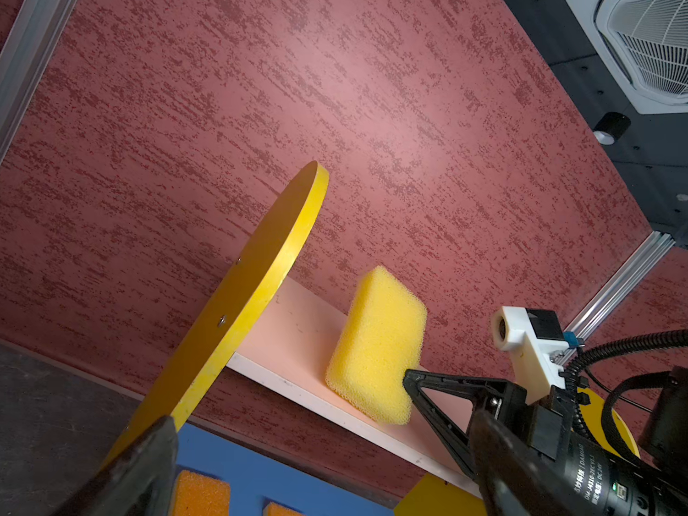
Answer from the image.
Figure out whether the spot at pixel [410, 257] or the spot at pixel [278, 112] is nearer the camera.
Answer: spot at pixel [278, 112]
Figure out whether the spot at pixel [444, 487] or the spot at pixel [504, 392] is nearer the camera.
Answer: spot at pixel [504, 392]
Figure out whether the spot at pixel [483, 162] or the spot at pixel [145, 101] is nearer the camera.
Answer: spot at pixel [145, 101]
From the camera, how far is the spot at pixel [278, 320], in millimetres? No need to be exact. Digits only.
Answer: 290
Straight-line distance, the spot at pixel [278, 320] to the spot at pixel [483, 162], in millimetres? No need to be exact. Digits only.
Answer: 522
